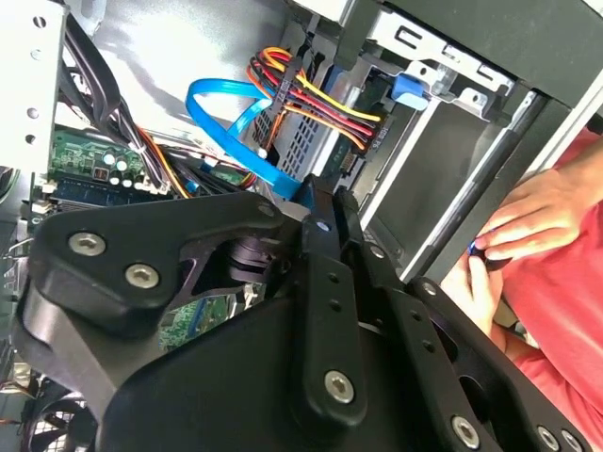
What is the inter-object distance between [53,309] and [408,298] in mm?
79

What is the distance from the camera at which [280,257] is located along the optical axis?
0.371 ft

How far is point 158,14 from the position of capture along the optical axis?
0.259 meters

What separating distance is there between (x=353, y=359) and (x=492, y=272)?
19.07 inches

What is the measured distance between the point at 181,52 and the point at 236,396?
27.8 centimetres

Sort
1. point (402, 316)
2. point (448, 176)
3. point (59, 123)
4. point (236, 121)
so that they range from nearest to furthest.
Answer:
point (402, 316), point (448, 176), point (236, 121), point (59, 123)

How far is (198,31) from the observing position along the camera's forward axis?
0.272 meters

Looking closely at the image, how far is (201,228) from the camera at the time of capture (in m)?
0.090

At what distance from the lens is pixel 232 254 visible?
0.108 meters

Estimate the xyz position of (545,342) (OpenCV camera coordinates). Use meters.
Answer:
(0.417, 0.200, 0.626)

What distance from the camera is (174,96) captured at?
0.294 meters

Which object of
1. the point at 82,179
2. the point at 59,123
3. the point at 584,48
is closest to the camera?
the point at 584,48

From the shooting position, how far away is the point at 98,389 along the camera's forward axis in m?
0.061

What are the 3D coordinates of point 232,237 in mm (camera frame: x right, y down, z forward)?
(-18, 4, 99)

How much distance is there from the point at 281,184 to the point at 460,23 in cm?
9.4

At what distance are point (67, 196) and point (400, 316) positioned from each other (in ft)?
0.891

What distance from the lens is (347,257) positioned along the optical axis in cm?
12.8

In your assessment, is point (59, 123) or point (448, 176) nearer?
point (448, 176)

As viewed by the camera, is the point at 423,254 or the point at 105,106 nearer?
the point at 105,106

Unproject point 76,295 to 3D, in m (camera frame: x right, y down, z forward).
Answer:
(-0.038, 0.012, 0.064)

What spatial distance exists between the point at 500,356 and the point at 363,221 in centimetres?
12.2

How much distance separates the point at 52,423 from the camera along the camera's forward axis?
325mm

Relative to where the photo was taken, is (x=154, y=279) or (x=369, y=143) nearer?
(x=154, y=279)
